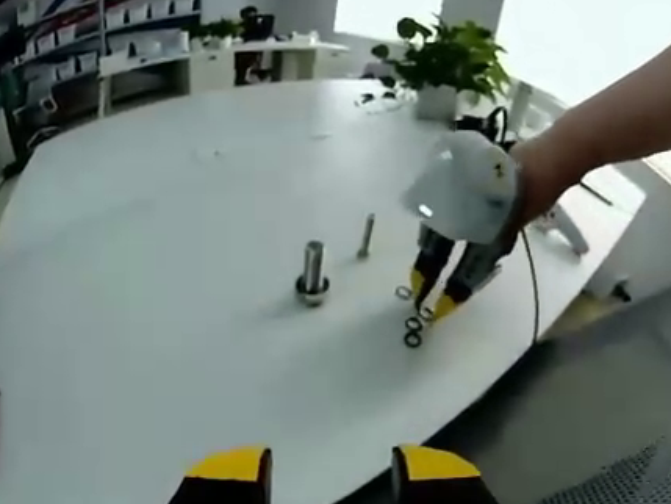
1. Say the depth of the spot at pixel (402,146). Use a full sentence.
From the lens, the spot at pixel (402,146) is about 0.722 m away.
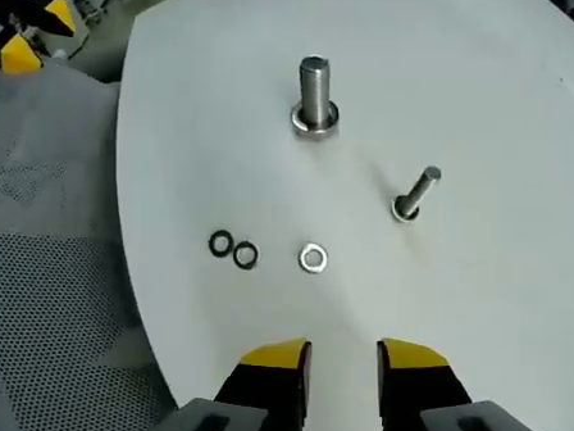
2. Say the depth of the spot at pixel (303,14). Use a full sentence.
From the lens, the spot at pixel (303,14) is about 0.276 m away.
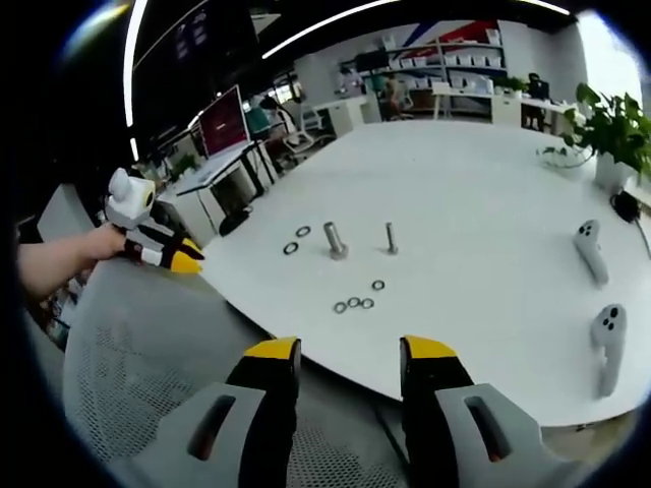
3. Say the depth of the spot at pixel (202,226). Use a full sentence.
From the lens, the spot at pixel (202,226) is about 2.031 m away.
